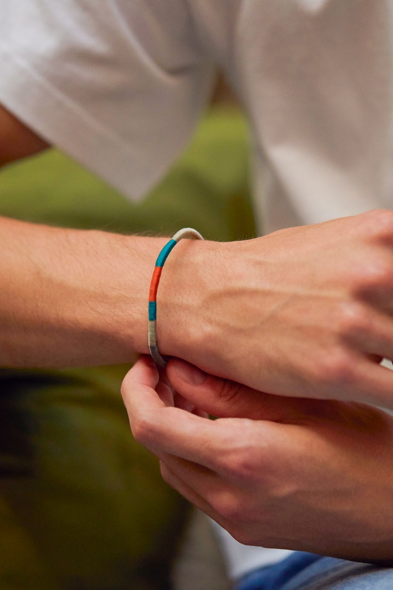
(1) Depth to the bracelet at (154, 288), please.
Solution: Approximately 0.337 m.
